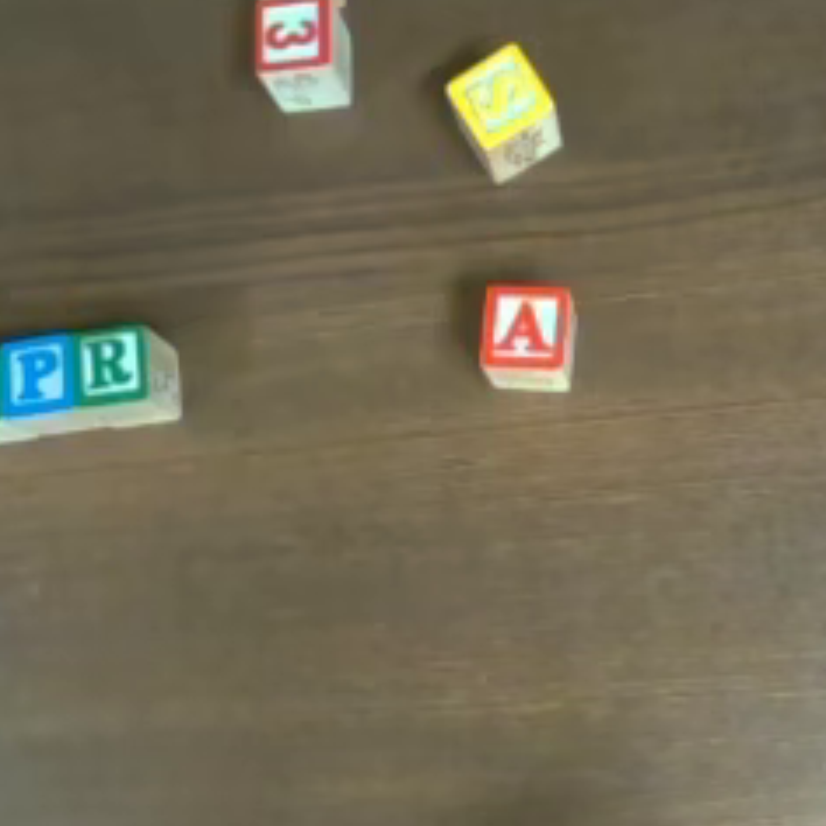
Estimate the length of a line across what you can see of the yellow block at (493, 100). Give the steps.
True span ≈ 3.1 cm
Opposite edges: (464, 119), (536, 75)
Span in pixels = √((536 − 464)² + (119 − 75)²) = 84 px
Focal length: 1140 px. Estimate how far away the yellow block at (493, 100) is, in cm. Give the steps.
Depth = focal length × true span ÷ span in pixels = 1140 × 3.1 ÷ 84 = 42.1 cm
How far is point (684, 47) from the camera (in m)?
0.44
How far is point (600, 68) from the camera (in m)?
0.44
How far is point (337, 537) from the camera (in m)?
0.44
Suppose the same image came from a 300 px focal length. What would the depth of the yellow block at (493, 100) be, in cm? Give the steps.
Depth = focal length × true span ÷ span in pixels = 300 × 3.1 ÷ 84 = 11.1 cm
